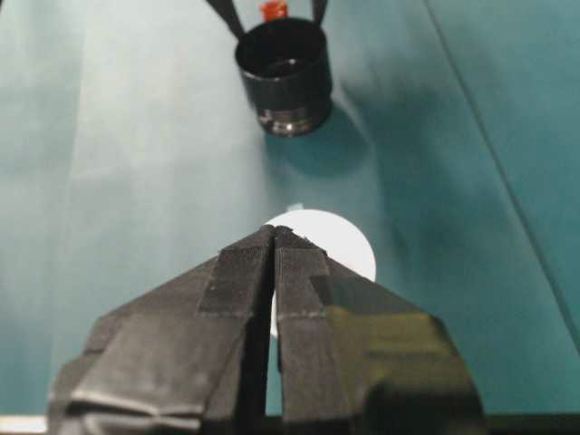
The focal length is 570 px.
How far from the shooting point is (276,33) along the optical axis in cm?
46.3

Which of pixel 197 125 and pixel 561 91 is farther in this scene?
pixel 197 125

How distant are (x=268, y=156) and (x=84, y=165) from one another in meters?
0.165

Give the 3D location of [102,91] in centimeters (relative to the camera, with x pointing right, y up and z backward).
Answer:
(-19.2, 14.7, -54.4)

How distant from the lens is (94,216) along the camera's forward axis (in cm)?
45.8

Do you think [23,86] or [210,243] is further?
[23,86]

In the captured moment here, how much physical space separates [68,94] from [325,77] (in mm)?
277

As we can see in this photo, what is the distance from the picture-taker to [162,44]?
1.871 feet

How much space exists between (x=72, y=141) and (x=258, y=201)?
0.199 metres

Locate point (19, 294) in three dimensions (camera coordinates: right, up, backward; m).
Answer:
(-0.214, -0.038, -0.427)

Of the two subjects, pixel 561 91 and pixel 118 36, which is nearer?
pixel 561 91

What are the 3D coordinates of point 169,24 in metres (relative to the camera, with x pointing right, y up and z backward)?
(-0.137, 0.230, -0.588)

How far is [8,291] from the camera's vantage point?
1.411 feet

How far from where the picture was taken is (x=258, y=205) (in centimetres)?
43.5

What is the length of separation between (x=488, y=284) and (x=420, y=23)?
0.916 ft

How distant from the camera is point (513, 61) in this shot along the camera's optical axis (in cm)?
47.7

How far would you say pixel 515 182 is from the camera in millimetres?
409

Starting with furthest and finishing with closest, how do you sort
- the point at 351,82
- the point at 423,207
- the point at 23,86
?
the point at 23,86, the point at 351,82, the point at 423,207

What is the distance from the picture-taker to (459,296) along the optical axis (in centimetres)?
36.6

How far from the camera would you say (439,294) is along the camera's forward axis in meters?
0.369

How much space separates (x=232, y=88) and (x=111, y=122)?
11.6 cm

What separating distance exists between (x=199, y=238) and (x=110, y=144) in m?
0.146

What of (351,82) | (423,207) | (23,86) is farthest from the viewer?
(23,86)
